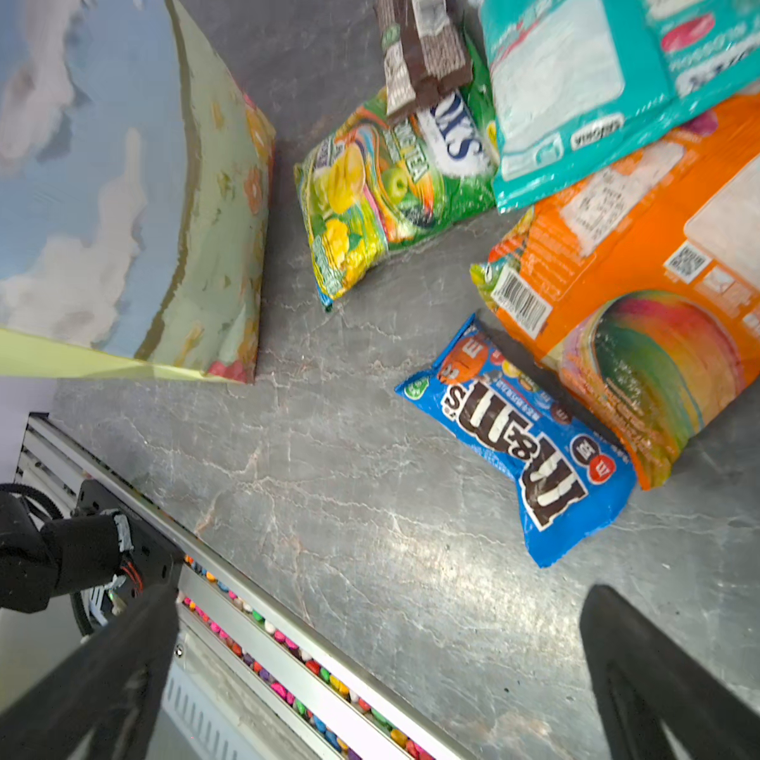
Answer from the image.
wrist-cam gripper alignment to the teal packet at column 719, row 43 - 14.2 cm right; 11.9 cm up.
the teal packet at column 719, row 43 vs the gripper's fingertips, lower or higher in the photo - Higher.
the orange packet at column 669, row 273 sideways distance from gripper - 11.9 cm right.
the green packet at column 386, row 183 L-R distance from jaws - 0.8 cm right.
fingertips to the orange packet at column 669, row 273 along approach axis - 10.6 cm.
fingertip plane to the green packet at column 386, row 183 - 21.4 cm.
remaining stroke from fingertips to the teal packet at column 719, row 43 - 14.7 cm.
